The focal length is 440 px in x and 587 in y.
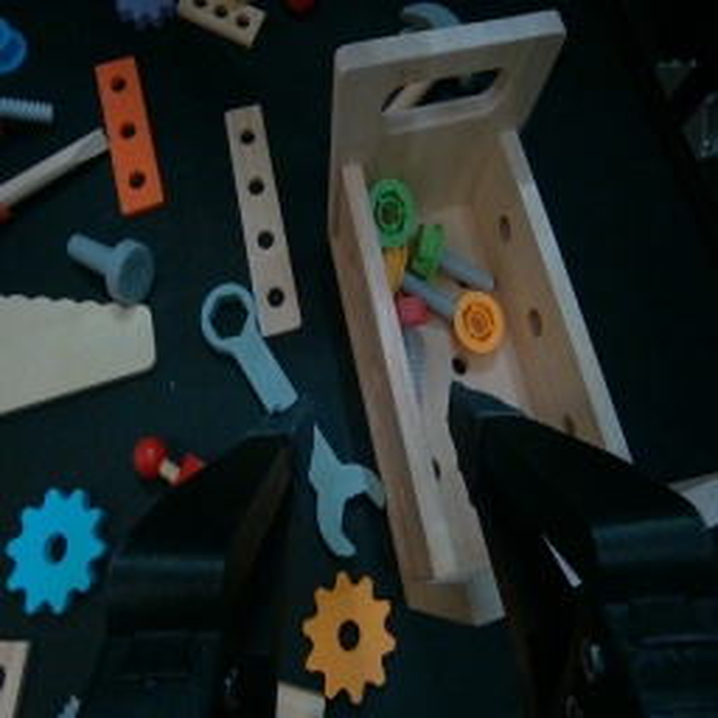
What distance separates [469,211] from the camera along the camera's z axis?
33.3cm

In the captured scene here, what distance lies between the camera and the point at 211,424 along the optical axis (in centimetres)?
28.6

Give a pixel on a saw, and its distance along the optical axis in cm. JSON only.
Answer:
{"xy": [74, 349], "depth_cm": 28.8}

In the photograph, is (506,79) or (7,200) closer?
(506,79)

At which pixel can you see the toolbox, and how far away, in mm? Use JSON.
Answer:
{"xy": [545, 368], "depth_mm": 276}

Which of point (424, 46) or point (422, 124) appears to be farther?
point (422, 124)

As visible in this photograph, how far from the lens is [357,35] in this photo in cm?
38.6

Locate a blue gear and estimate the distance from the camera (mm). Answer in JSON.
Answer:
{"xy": [57, 551], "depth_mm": 259}

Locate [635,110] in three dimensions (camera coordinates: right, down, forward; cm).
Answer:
(24.3, -16.4, 38.7)

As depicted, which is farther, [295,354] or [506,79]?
[295,354]

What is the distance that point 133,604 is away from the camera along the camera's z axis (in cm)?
6.8

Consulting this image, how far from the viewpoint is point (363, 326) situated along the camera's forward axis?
28.2 centimetres

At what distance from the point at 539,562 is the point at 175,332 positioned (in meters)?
0.262

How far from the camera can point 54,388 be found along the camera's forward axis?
0.280m

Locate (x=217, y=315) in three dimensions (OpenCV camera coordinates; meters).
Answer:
(-0.100, -0.021, 0.306)

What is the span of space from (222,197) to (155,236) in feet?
0.174

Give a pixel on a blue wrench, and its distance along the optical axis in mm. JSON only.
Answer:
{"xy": [242, 326], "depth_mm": 306}

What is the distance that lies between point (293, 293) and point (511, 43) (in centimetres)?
17.6

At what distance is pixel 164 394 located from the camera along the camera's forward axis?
0.948ft

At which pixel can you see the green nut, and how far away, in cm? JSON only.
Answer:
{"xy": [391, 206], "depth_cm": 27.8}

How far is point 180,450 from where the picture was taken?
280 millimetres

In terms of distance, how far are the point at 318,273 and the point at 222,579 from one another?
0.261 m

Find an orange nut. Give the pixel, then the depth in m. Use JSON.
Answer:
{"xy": [481, 326], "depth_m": 0.303}
